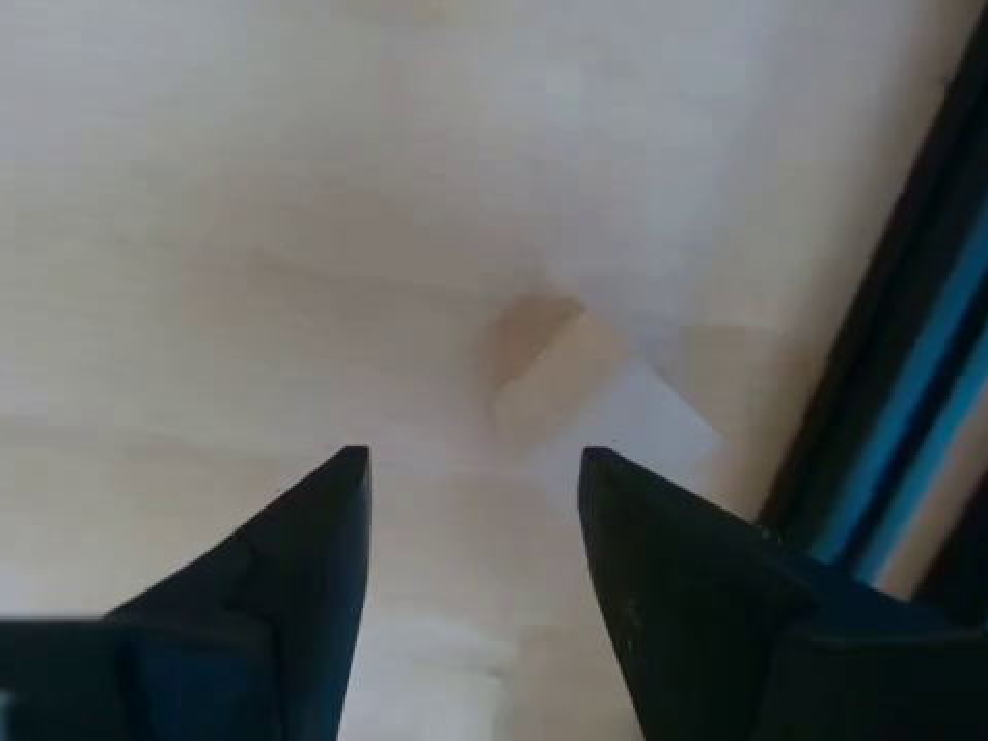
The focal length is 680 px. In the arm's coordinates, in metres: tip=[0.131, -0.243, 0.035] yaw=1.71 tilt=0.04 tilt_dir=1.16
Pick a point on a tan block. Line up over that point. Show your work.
Tan block: at (559, 355)
Spot straight below the gripper: (456, 384)
Offset right in the image ≈ 0.020 m
Offset up in the image ≈ 0.007 m
Image right, in the arm's axes = (cos(yaw), sin(yaw)) = (cos(1.71), sin(1.71)) = (-0.139, 0.990)
Image up, in the arm's axes = (-sin(yaw), cos(yaw)) = (-0.990, -0.139)
Move = offset right · image right + offset up · image up = 0.020 · (-0.139, 0.990) + 0.007 · (-0.990, -0.139) = (-0.010, 0.019) m
Goal = tip + move = (0.131, -0.243) + (-0.010, 0.019) = (0.121, -0.224) m
Distance to move = √((-0.010)² + 0.019²) = 0.021 m
Lined up before the move (within 0.02 m)? 0.021 ≥ 0.02, so no
